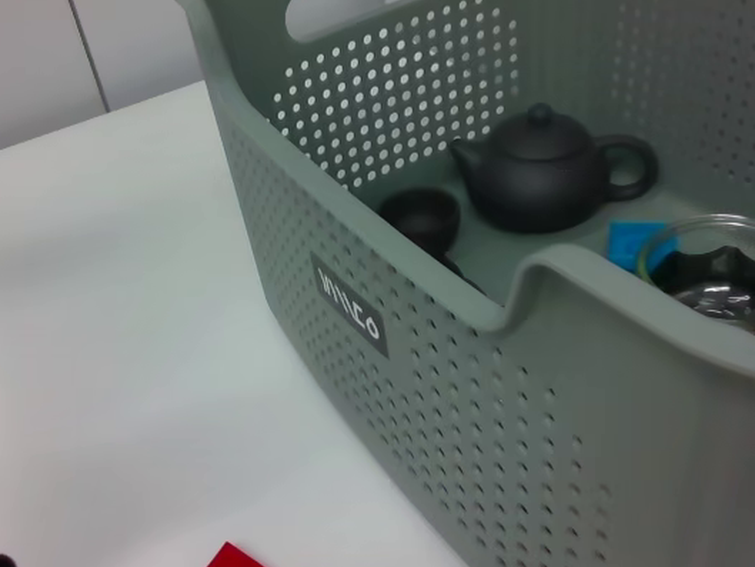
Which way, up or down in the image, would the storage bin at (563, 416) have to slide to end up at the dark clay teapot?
up
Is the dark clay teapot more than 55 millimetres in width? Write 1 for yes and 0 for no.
1
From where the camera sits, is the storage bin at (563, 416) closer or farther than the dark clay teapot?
closer
